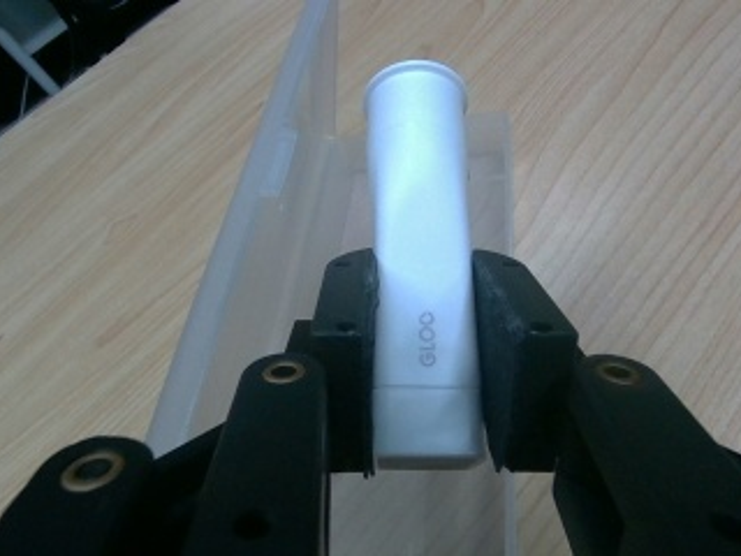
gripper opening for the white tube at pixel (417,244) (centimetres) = 1.8
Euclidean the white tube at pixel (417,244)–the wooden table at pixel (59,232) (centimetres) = 24.8
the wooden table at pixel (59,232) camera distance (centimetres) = 27.0
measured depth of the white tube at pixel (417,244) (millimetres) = 99
